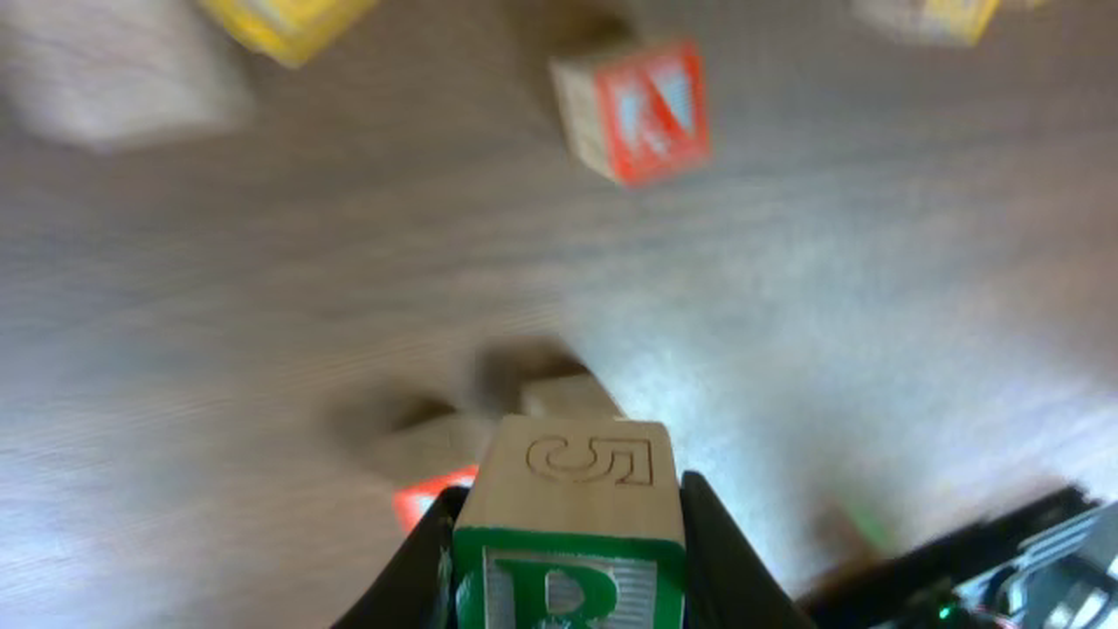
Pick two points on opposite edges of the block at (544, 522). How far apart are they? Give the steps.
Real size ≈ 3.1 cm
Opposite edges: (458, 522), (682, 522)
Size in pixels = 682 − 458 = 224 px
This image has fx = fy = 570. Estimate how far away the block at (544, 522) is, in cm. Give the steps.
Distance = focal length × real size ÷ size in pixels = 570 × 3.1 ÷ 224 = 7.9 cm
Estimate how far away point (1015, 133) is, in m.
0.249
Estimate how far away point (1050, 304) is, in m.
0.327
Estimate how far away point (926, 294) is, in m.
0.280
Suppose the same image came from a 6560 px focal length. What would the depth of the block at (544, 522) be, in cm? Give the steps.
Distance = focal length × real size ÷ size in pixels = 6560 × 3.1 ÷ 224 = 90.8 cm
